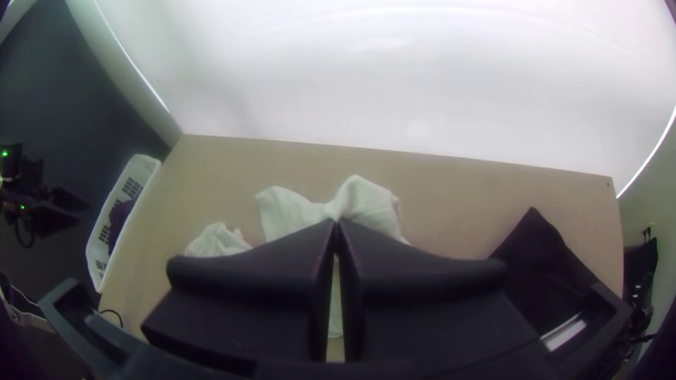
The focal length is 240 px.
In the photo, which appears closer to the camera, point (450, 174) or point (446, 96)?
point (450, 174)

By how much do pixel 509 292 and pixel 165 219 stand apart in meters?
0.733

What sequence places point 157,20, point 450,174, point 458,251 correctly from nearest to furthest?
point 458,251 → point 450,174 → point 157,20

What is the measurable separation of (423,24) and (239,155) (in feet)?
1.616

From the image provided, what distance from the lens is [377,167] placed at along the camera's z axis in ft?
1.406

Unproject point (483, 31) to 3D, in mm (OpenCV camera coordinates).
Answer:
(233, -210, 296)

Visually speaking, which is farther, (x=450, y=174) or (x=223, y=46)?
(x=223, y=46)

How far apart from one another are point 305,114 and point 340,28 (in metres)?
0.274

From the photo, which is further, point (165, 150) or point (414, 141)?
point (165, 150)

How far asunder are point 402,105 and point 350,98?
118 mm

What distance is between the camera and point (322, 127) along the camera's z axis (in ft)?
2.117

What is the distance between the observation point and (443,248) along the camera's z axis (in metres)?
0.309

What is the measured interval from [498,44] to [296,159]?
1.465ft

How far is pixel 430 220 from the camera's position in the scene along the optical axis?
0.341 metres

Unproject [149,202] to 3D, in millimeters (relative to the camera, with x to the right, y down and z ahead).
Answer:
(-582, 126, 571)

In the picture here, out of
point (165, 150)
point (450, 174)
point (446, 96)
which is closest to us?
point (450, 174)

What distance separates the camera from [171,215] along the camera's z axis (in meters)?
0.505

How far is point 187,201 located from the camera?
51.8 centimetres

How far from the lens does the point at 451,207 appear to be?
0.342 meters

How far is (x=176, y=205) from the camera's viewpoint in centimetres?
52.1

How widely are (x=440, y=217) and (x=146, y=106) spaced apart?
1.570 metres

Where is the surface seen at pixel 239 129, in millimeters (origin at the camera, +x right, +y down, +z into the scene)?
(-353, -116, 810)

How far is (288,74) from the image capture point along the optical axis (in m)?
0.532
